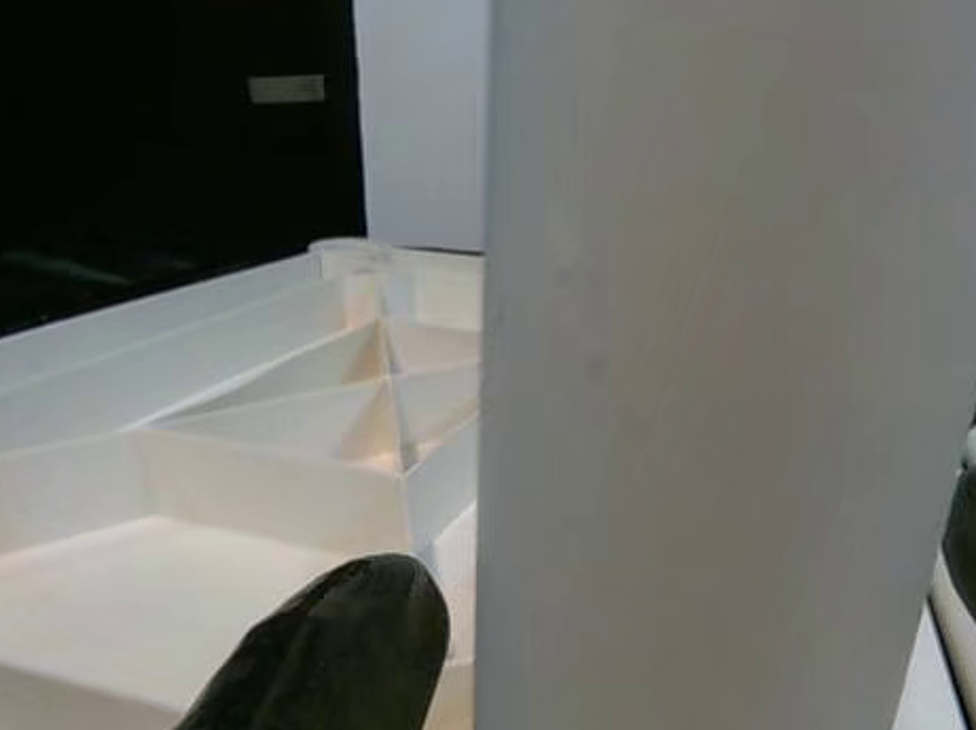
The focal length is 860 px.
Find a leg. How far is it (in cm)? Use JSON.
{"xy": [739, 487], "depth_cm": 5.6}
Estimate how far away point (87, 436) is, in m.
0.275
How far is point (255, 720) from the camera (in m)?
0.063
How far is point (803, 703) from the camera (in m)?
0.064
